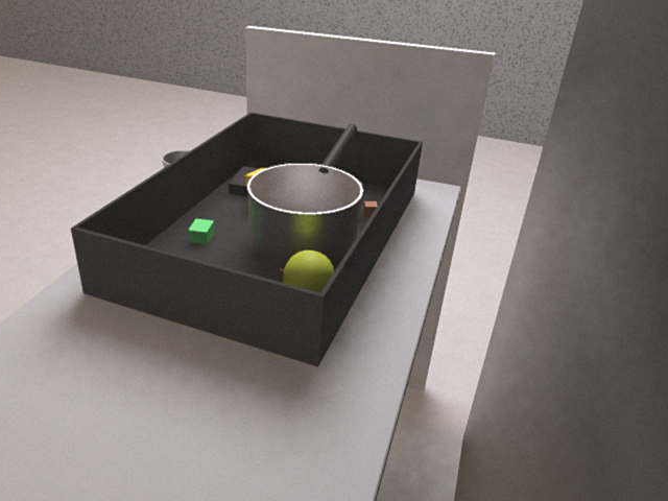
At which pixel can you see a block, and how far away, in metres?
[200, 232], 1.029 metres

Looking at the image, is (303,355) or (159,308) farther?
(159,308)

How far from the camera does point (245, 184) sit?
3.969 ft

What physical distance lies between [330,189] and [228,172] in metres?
0.29

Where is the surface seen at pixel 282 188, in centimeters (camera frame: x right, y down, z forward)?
(-9.9, -11.9, 110.4)

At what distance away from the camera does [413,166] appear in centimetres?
118.6

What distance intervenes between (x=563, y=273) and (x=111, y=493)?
55.6cm

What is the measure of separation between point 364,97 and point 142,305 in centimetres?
83.6

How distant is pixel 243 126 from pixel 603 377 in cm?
102.2

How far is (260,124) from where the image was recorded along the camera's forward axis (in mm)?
1323

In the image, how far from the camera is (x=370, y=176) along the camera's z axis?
51.03 inches

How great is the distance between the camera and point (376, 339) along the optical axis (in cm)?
85.7

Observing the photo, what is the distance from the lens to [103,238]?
82.0 centimetres

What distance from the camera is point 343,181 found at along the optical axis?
3.533ft

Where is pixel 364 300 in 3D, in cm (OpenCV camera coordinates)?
(4.9, 8.0, 93.8)

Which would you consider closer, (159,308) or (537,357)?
(537,357)

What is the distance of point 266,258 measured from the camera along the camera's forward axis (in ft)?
3.27

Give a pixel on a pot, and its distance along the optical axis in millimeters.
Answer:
(305, 195), 1124 millimeters
